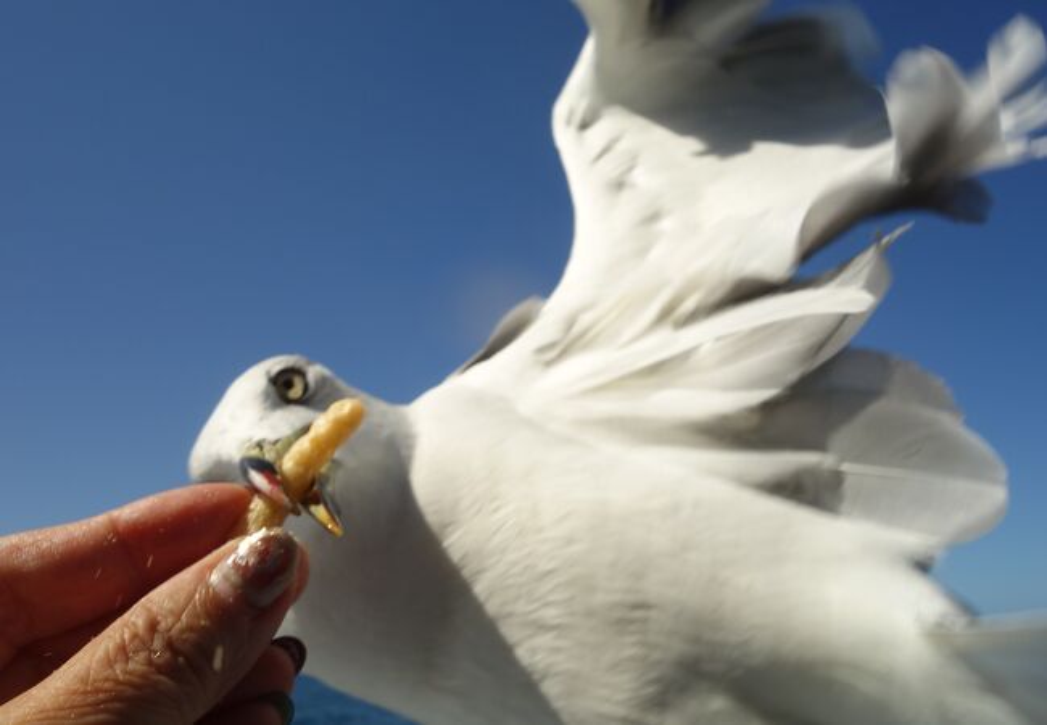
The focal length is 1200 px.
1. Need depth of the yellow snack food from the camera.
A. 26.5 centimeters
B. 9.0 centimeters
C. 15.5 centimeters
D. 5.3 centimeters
A.
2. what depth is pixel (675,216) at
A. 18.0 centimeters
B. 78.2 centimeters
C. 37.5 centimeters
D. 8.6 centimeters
C.
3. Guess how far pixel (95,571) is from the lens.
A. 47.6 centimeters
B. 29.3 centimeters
B.
